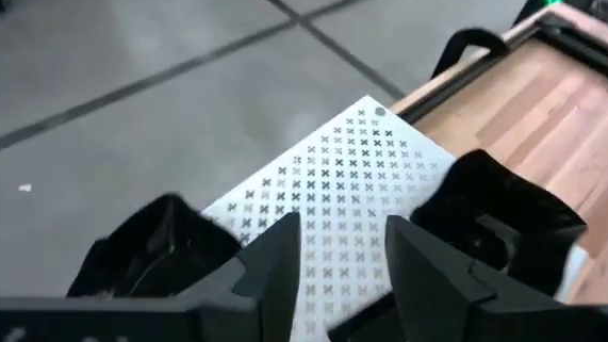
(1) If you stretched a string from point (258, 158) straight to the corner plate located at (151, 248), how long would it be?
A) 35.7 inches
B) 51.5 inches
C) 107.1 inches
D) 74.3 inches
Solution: B)
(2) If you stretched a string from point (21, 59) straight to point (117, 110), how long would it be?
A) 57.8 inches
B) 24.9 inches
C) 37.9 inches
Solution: B)
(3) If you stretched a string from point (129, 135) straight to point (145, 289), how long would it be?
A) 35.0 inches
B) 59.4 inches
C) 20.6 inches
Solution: B)
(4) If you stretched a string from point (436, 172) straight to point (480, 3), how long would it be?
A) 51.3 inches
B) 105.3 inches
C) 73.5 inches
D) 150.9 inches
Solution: B)
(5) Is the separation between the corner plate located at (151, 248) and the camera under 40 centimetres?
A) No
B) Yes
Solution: B)
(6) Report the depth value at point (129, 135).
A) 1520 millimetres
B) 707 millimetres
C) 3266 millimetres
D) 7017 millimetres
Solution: A)
